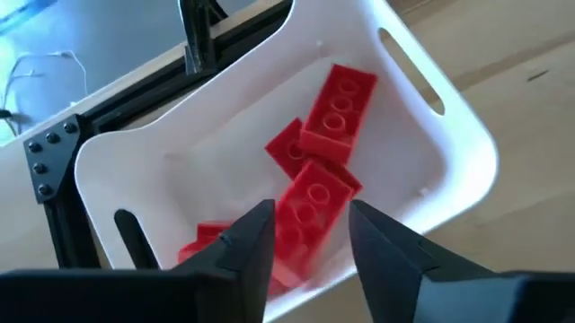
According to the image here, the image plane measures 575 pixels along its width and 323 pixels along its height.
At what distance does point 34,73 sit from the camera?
1.510m

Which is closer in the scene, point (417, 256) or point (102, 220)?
point (417, 256)

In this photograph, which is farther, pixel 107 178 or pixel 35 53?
pixel 35 53

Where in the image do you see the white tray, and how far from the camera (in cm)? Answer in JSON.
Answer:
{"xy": [454, 135], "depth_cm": 14.6}

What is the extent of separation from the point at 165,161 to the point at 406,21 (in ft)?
0.702

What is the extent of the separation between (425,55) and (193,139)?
175 millimetres

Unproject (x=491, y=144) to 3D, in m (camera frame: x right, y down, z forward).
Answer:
(0.085, -0.008, 0.121)

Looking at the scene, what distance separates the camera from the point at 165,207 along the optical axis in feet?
0.727

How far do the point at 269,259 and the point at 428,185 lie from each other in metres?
0.149

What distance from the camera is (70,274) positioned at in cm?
3.5

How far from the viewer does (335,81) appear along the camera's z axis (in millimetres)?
176

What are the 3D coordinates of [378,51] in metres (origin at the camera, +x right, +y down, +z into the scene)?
(0.053, -0.067, 0.173)

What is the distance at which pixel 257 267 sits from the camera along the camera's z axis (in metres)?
0.074

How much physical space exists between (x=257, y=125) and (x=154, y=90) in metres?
0.093

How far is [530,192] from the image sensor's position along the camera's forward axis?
0.189m

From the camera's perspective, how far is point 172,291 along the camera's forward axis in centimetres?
3.5

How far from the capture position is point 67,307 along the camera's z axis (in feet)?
0.117

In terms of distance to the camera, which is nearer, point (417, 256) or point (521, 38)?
point (417, 256)
